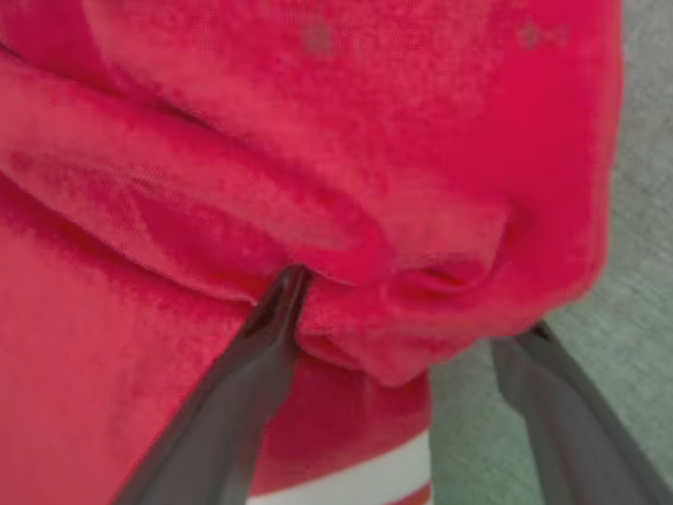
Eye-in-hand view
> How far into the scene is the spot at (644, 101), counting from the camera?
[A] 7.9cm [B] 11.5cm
A
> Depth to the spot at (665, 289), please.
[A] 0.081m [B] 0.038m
A
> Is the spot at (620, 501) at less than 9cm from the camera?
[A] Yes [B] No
A
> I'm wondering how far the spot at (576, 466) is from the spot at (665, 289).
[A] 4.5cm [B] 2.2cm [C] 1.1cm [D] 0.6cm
A
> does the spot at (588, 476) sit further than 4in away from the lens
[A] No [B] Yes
A
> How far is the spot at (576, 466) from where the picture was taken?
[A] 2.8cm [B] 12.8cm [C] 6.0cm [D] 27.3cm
C
